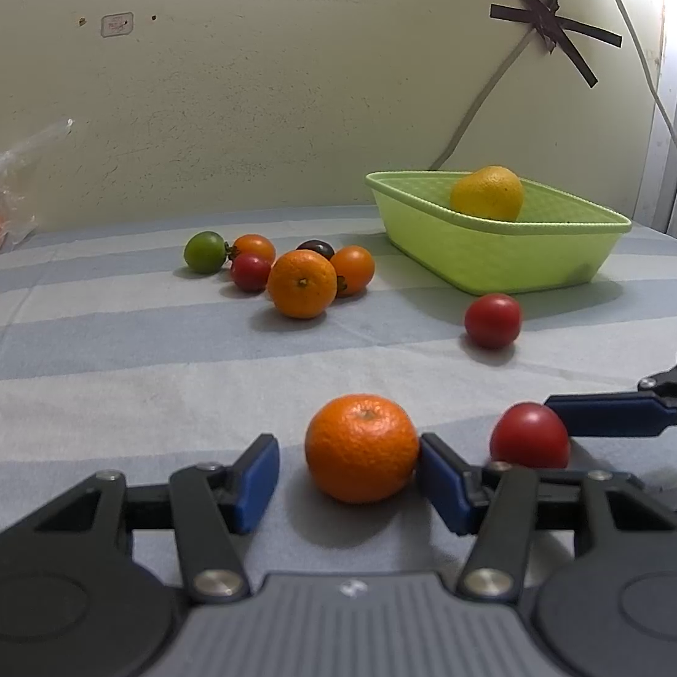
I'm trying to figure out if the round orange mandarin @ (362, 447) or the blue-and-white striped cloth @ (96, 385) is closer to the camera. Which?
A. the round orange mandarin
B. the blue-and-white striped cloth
A. the round orange mandarin
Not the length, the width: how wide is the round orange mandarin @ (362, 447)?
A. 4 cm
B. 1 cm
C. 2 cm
A. 4 cm
